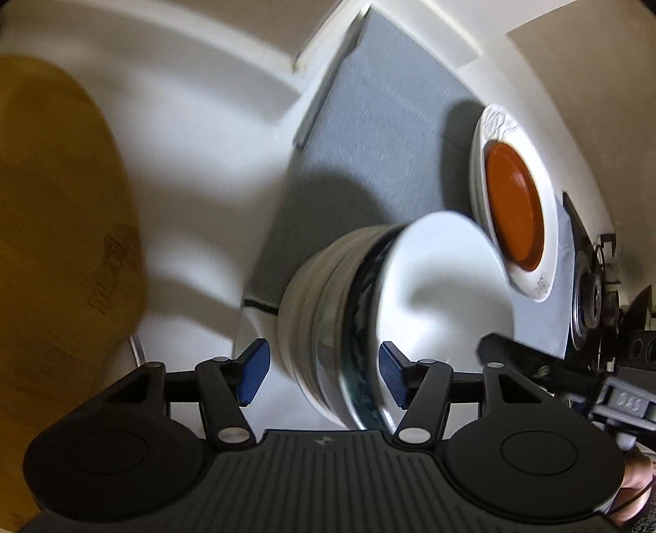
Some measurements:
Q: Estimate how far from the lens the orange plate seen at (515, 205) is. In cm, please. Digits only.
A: 31.2
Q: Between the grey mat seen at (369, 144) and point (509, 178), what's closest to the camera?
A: grey mat seen at (369, 144)
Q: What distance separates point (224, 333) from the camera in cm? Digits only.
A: 17.4
